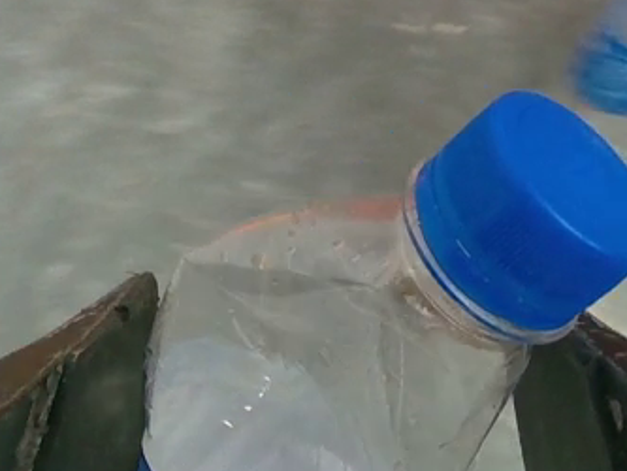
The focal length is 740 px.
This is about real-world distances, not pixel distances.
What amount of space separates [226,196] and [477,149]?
0.377 m

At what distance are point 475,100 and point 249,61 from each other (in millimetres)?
147

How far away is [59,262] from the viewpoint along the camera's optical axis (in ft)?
1.509

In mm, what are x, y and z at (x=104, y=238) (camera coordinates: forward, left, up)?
(461, 128, -1)

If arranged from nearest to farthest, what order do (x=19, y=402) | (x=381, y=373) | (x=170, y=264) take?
(x=19, y=402) < (x=381, y=373) < (x=170, y=264)

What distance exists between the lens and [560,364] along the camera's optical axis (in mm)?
115

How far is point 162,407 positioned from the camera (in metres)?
0.125

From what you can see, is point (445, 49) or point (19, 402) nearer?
point (19, 402)

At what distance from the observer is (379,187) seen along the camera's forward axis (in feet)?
1.515

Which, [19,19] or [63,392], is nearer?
[63,392]

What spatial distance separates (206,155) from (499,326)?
385 millimetres

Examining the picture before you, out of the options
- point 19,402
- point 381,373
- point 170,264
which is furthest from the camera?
point 170,264

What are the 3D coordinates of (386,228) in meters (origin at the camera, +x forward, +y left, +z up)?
(0.108, -0.011, 0.001)

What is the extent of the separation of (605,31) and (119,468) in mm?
286

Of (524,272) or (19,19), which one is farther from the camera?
(19,19)

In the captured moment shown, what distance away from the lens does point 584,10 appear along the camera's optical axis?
47.3cm

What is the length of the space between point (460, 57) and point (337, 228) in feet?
1.255

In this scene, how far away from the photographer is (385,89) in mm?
469

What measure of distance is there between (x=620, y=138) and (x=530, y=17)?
0.322ft

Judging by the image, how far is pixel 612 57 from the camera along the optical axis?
324 mm

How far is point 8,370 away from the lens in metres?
0.097

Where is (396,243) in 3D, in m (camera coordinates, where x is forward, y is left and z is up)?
(0.104, -0.012, -0.001)

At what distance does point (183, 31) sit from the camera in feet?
1.558
